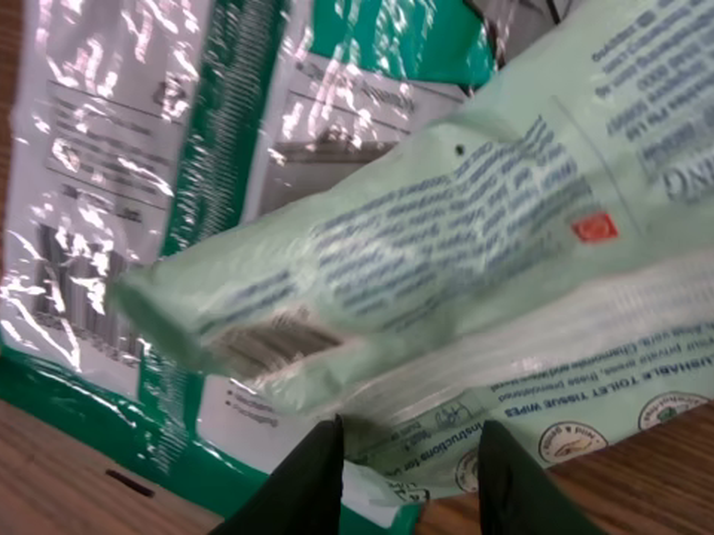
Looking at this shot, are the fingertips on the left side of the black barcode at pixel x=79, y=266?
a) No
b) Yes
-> a
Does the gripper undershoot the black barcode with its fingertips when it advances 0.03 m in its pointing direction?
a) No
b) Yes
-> b
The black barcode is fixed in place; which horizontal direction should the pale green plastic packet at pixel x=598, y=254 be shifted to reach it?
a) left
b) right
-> a
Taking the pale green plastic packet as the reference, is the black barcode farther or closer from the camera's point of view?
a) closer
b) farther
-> b
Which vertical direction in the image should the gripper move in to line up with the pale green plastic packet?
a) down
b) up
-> b
